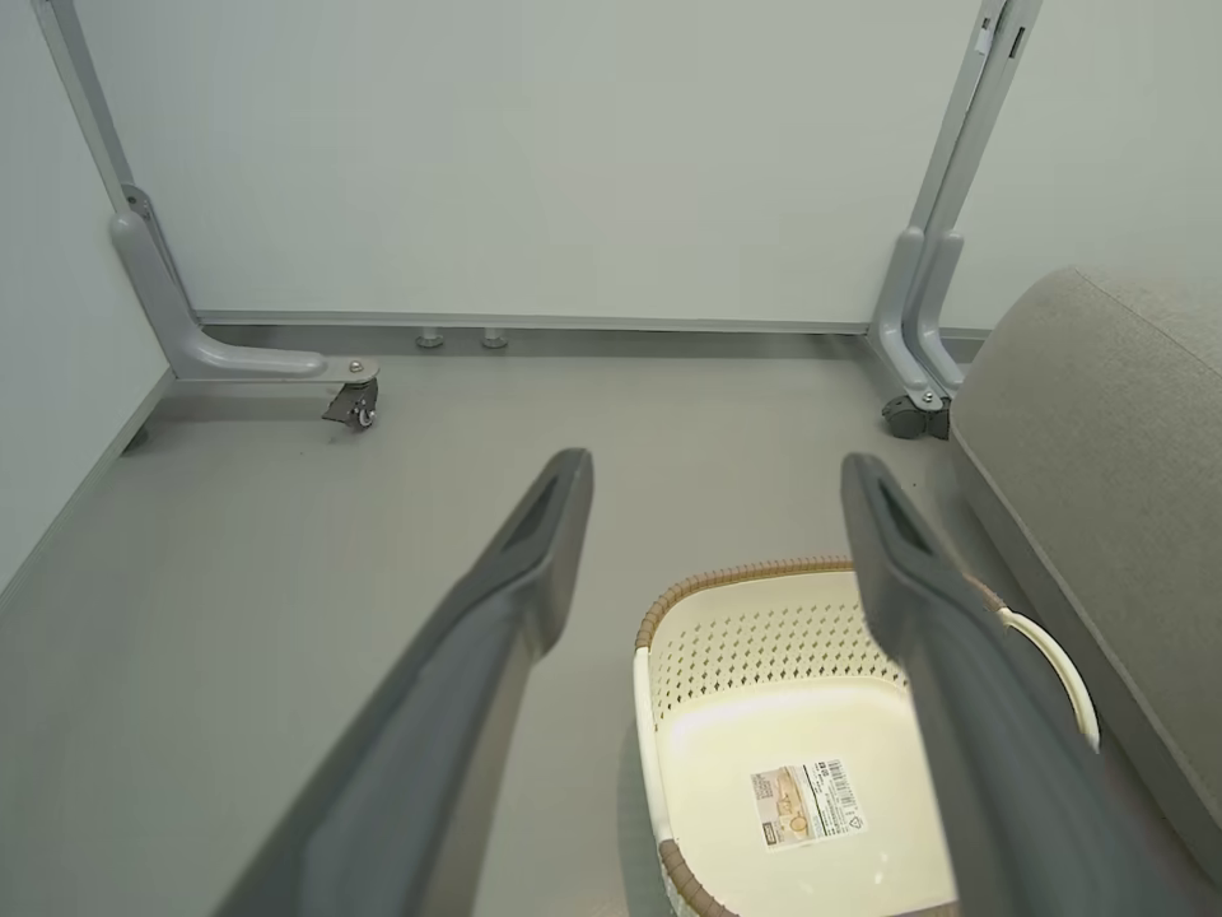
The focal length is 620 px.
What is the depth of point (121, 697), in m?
0.48
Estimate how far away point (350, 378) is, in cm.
71.7
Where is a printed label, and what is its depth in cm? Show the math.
Location: (807, 806)
Edge pixels: (758, 812), (853, 793)
Span in the image = sqrt((853 - 758)^2 + (812 - 793)^2) = 97 px
Physical span ≈ 8.0 cm
Distance from the camera = focal length * physical span / span in the image = 620 * 8.0 / 97 = 51.1 cm
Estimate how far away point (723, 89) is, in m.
0.72
